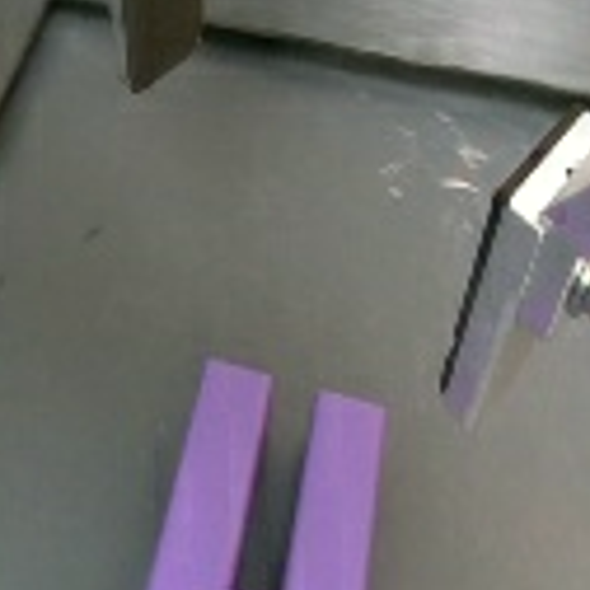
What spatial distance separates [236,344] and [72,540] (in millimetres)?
70

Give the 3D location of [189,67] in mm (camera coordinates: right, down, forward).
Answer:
(-44, -70, 306)

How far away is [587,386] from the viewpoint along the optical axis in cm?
24.2

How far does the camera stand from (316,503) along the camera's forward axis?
19.0 cm

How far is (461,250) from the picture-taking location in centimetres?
26.7

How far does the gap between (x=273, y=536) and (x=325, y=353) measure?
0.05m

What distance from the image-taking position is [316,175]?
0.918ft

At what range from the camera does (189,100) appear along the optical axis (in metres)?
0.29

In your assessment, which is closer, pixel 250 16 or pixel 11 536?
pixel 11 536

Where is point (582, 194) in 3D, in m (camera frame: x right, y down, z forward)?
(0.041, -0.011, 0.107)

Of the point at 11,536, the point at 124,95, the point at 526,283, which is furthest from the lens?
the point at 124,95

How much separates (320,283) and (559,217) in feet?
0.48

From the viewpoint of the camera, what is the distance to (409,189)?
28.0cm

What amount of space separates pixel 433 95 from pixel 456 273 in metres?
0.07

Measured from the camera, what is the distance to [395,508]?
0.21m

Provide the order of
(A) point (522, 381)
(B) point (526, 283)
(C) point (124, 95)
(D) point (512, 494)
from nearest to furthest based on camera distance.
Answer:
1. (B) point (526, 283)
2. (D) point (512, 494)
3. (A) point (522, 381)
4. (C) point (124, 95)

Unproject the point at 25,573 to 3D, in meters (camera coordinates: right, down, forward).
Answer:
(-0.073, 0.057, 0.193)

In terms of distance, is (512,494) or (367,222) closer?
(512,494)

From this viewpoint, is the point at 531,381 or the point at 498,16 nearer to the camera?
the point at 531,381

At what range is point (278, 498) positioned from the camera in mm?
212

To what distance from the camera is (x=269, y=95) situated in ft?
0.98

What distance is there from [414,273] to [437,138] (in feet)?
0.19

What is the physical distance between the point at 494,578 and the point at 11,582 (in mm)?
133
